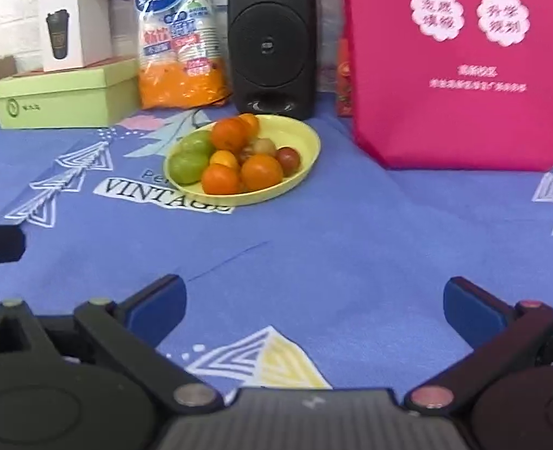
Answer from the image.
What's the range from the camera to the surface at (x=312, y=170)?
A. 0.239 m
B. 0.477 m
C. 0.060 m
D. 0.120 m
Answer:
B. 0.477 m
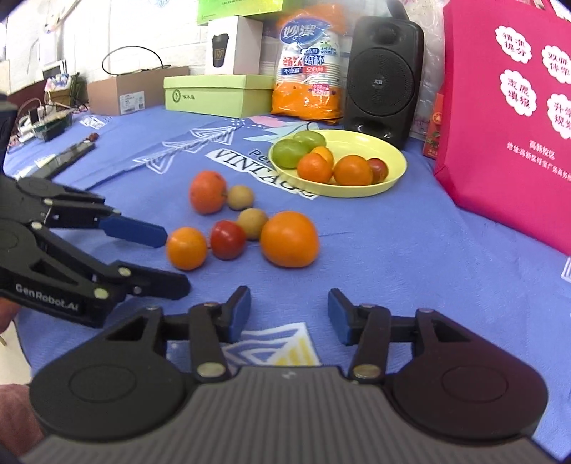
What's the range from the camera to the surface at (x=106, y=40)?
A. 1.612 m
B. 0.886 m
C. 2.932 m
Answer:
B. 0.886 m
